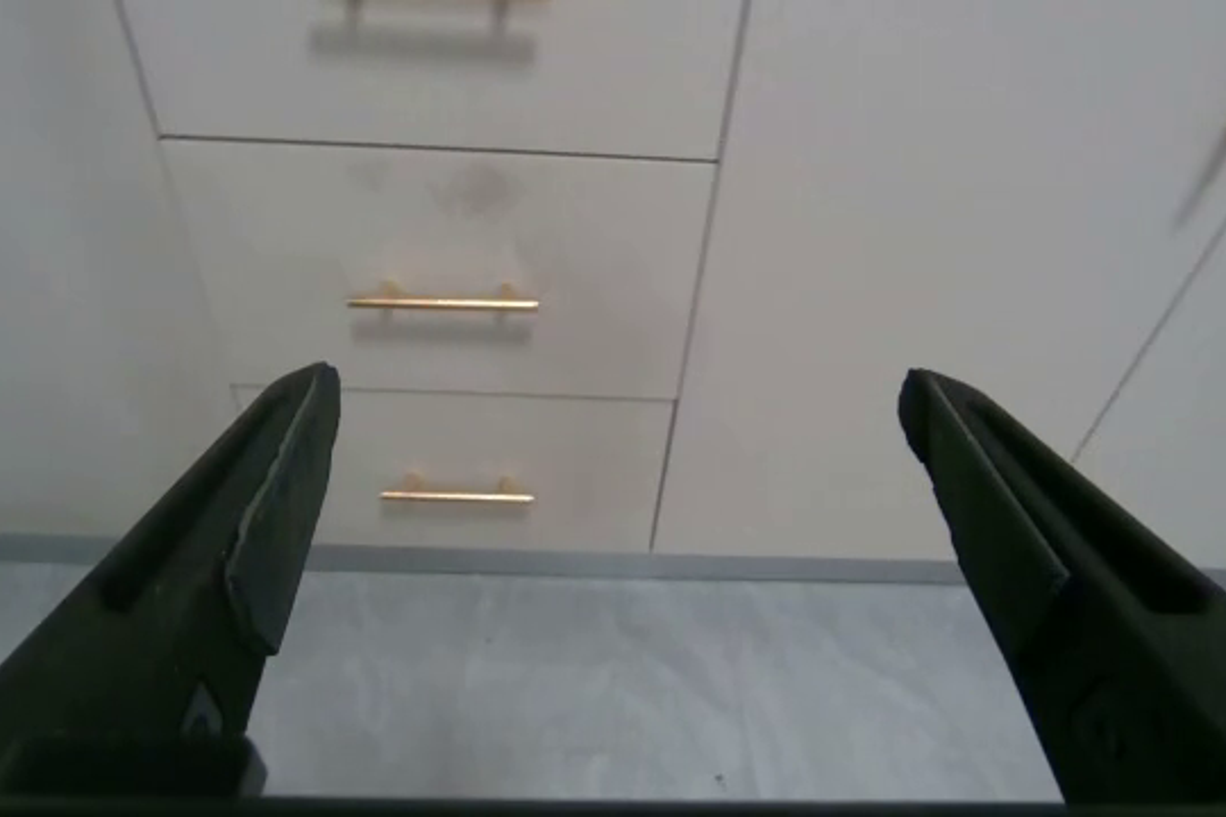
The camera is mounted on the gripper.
How long is the drawer at (318, 223) physically in centimetres? Tell me briefly.

Judging from the image, the drawer at (318, 223) is about 40.3 centimetres long.

